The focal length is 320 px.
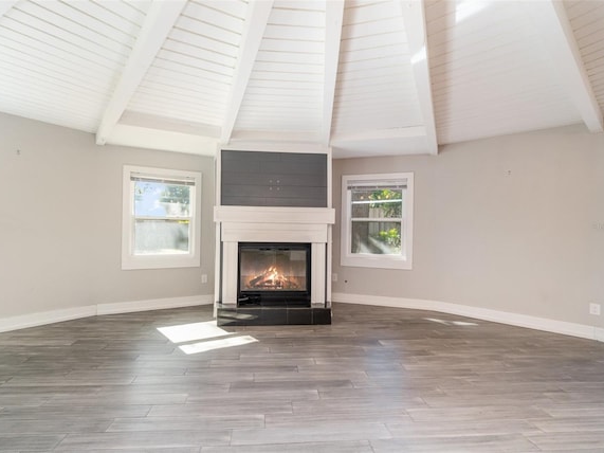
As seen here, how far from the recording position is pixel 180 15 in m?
2.49

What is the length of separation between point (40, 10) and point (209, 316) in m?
3.32

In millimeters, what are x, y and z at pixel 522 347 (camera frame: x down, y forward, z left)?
(1183, 3167, -2143)

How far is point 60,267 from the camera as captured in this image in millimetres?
3691

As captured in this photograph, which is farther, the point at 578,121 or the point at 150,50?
the point at 578,121

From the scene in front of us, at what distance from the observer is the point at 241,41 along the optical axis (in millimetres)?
2736

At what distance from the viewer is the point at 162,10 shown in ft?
7.47

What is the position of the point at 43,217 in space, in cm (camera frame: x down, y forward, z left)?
(-10, 355, 298)

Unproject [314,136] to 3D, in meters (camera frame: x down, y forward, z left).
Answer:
(-1.15, 4.04, -0.16)

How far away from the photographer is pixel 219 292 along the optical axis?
392 centimetres

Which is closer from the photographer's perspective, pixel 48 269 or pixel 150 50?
pixel 150 50

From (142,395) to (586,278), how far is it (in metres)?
4.42

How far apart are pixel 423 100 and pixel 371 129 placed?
78 cm

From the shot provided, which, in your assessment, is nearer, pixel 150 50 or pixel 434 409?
pixel 434 409

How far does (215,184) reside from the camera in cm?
419

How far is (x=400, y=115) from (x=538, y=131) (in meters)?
1.66

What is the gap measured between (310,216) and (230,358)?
1923 millimetres

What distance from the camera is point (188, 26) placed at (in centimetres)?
259

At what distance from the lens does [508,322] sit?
3.95m

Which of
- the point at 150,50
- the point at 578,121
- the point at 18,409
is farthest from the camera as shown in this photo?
the point at 578,121

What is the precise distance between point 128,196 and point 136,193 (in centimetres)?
13

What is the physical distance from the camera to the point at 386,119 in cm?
377

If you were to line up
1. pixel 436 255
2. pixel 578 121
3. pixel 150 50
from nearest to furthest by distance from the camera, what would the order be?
pixel 150 50 → pixel 578 121 → pixel 436 255
